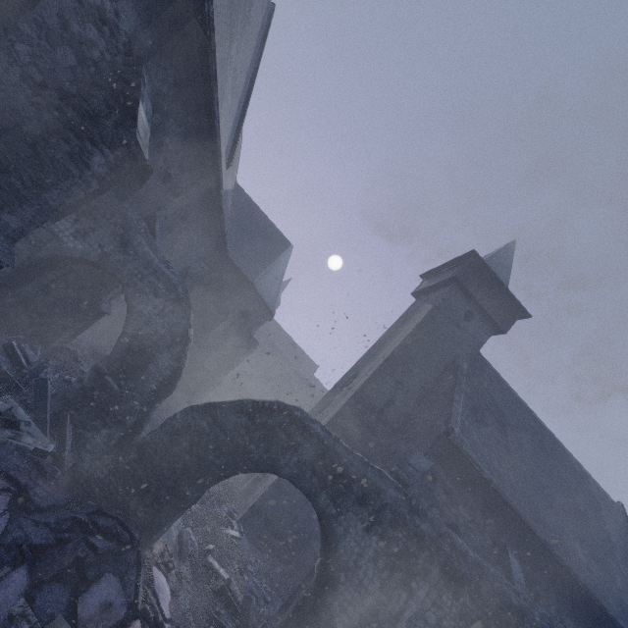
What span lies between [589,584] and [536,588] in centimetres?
215

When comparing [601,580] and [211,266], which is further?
[211,266]

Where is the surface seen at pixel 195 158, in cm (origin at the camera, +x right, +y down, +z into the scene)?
(-329, -433, 875)

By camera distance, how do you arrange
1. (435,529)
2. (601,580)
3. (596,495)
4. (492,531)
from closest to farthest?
(435,529) < (492,531) < (601,580) < (596,495)

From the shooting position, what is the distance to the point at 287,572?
35.4 feet

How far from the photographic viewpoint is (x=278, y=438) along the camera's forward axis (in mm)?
6125

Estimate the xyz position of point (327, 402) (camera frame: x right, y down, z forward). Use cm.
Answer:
(61, 412, 1455)

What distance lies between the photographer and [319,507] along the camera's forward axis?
235 inches

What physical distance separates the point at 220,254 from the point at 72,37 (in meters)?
14.2

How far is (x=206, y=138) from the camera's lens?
8.42 m

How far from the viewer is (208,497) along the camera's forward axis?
10430 millimetres

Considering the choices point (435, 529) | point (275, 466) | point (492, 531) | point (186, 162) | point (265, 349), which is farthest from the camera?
point (265, 349)

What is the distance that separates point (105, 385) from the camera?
6785 millimetres

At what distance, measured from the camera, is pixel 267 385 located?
33469 millimetres

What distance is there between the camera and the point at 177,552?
23.1ft

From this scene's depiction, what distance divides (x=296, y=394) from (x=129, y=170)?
3086 centimetres

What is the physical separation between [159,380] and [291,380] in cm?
3048

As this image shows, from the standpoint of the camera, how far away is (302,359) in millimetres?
51438

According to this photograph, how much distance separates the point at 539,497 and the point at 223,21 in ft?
59.3

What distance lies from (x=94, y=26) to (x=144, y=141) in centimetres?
154

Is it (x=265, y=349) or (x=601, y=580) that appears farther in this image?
(x=265, y=349)

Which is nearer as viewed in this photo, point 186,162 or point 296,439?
point 296,439

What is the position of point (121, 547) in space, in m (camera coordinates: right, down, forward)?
(-2.94, 3.55, 4.79)
